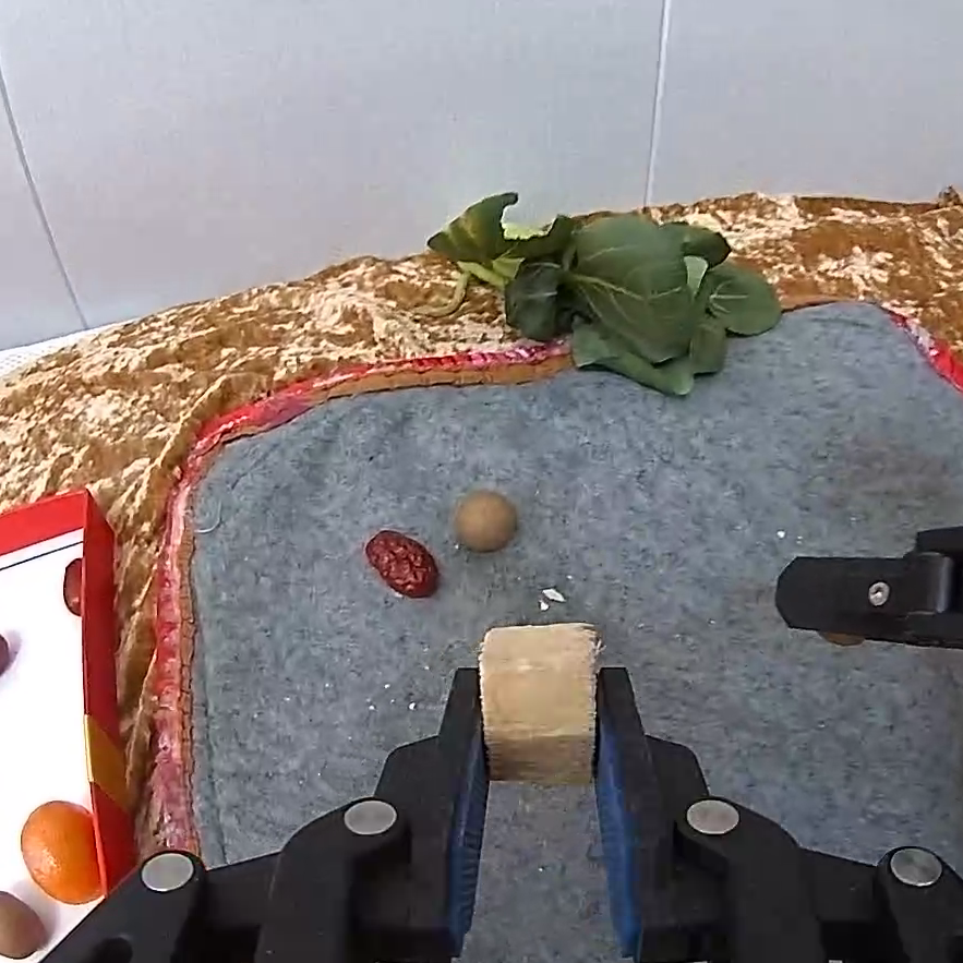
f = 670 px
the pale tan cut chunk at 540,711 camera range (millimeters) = 100
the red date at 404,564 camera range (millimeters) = 242
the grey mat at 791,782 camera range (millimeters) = 189
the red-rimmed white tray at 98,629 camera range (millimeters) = 215
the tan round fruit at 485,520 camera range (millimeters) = 255
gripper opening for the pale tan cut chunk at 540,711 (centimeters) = 2
